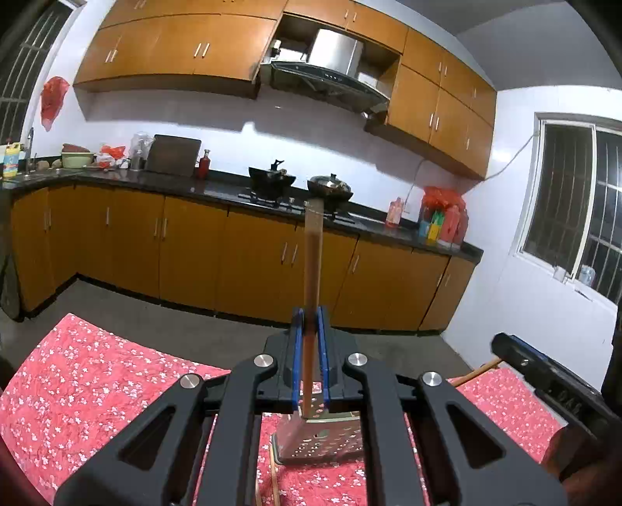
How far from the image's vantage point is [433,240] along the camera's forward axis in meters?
1.816

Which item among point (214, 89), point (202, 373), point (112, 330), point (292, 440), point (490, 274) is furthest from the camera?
point (490, 274)

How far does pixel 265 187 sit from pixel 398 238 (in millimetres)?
885

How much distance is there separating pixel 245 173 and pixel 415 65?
1551 millimetres

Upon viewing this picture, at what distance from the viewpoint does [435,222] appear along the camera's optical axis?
1.905 meters

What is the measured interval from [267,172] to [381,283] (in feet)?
3.292

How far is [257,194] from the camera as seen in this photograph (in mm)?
1444

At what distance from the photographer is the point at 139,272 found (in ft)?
3.963

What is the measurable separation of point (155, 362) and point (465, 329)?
83.27 inches

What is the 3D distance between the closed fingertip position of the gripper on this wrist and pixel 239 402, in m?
0.079

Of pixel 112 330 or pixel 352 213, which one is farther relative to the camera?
pixel 352 213

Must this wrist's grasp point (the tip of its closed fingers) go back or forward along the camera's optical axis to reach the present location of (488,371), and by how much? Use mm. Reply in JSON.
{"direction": "forward", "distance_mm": 382}

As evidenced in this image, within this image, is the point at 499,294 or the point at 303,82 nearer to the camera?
the point at 303,82

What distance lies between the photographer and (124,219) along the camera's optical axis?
1078 millimetres

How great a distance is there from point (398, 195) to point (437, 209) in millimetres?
372

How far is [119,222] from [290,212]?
1.039m

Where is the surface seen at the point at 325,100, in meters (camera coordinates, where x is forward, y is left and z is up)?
(1.541, -0.117, 1.146)

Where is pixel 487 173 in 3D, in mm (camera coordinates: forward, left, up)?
(1630, -1587, 712)

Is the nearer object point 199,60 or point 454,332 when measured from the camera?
point 199,60

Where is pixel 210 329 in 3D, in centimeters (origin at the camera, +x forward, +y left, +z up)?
(130.2, 59.7, -45.8)

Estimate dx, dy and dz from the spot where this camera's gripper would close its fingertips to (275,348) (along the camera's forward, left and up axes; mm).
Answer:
(-46, 13, -1)

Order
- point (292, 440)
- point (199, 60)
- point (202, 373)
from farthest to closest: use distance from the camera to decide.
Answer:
point (199, 60) → point (202, 373) → point (292, 440)

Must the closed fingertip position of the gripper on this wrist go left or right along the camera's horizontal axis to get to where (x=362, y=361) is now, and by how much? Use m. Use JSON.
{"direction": "right", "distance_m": 0.018}

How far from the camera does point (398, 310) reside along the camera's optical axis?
1650 mm

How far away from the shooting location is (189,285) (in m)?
1.304

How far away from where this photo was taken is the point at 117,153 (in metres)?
1.313

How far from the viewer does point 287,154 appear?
1681 millimetres
